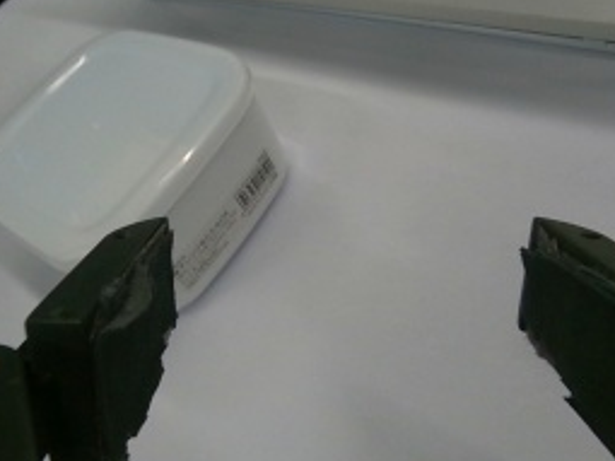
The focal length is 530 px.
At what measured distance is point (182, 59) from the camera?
22.7 cm

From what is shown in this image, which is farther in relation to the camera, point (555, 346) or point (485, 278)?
point (485, 278)

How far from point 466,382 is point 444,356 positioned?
1.2 cm

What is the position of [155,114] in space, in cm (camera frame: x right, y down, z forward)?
(-6.2, -4.7, 21.3)

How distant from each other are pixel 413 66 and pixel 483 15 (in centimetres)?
4.1

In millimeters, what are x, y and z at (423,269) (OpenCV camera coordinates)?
(46, 15, 210)

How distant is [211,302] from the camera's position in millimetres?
235

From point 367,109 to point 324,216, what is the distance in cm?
6.5

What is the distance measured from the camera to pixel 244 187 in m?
0.224

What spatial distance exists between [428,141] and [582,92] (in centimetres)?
6.9

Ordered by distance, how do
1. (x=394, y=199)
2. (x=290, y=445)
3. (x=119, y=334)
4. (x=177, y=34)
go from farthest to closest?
(x=177, y=34) > (x=394, y=199) > (x=290, y=445) > (x=119, y=334)

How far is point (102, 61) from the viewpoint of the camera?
0.822ft

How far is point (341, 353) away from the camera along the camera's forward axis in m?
0.202

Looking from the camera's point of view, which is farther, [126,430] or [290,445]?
[290,445]

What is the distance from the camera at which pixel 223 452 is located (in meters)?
0.196

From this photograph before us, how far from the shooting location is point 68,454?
0.072m

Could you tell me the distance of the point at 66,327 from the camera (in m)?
0.068

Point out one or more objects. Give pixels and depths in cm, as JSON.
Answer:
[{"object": "container", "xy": [112, 138], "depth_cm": 21.6}]
